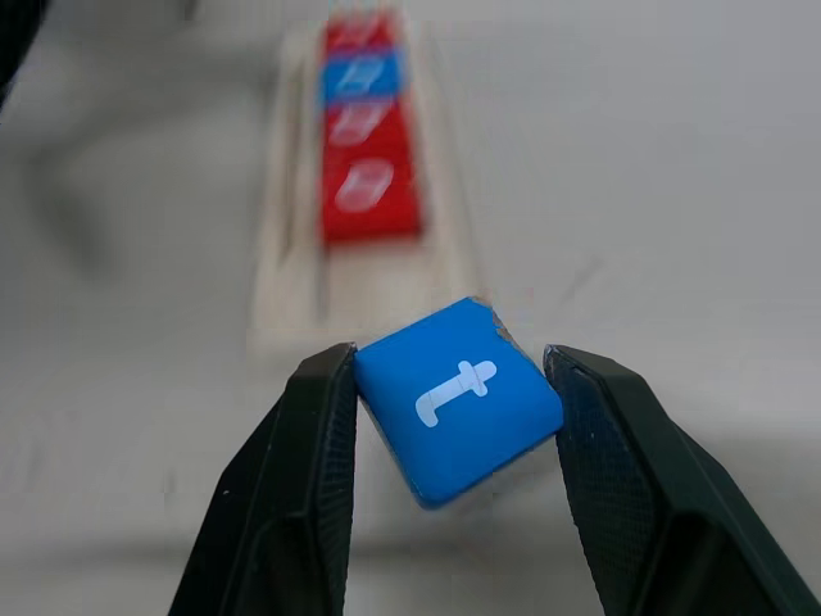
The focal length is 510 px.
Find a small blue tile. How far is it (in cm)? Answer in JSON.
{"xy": [459, 403], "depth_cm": 9.4}
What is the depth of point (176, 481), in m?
0.12
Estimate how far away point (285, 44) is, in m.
0.23
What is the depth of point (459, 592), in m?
0.09
